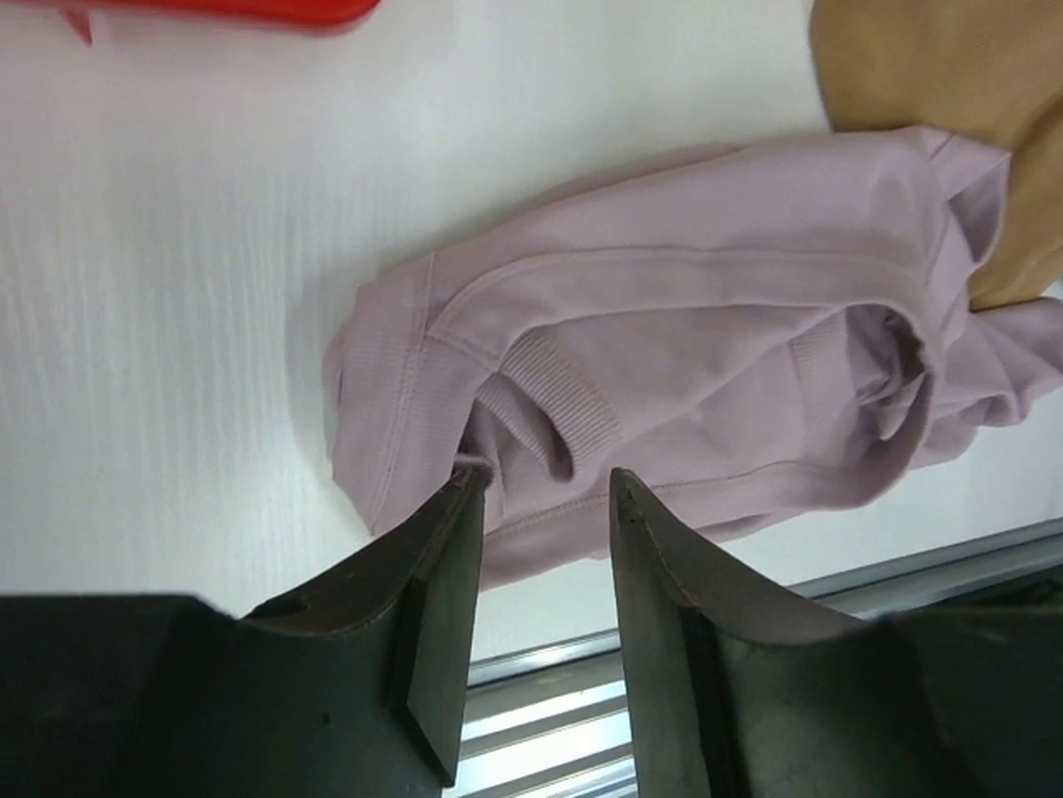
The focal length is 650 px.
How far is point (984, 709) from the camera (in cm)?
3.0
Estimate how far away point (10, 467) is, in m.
0.20
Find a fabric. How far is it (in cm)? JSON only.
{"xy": [743, 328], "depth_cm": 26.8}
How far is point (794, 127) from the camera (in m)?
0.30
